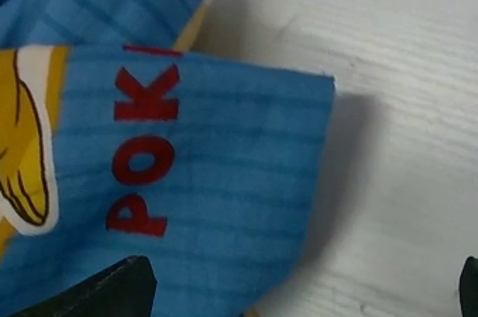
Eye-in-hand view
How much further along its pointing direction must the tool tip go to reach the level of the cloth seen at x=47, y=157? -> Roughly 0.045 meters.
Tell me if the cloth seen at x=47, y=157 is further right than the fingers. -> No.
